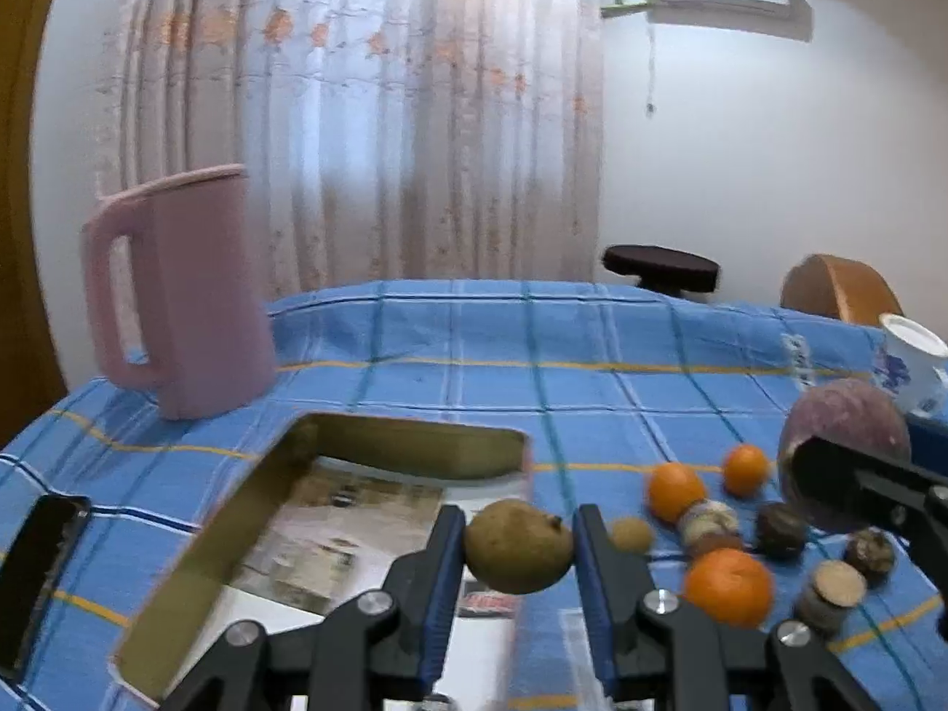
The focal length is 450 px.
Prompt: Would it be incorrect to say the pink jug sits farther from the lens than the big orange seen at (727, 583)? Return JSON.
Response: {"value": "no"}

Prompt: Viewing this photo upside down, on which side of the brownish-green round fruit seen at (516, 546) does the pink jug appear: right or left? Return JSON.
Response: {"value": "right"}

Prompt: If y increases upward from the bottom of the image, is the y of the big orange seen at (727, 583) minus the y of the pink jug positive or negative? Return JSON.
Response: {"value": "negative"}

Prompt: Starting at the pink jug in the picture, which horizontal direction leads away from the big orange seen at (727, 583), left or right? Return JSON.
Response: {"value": "left"}

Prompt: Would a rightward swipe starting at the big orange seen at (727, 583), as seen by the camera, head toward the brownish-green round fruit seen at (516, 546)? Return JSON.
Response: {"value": "no"}

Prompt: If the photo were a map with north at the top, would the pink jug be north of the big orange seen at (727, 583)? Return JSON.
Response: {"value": "yes"}

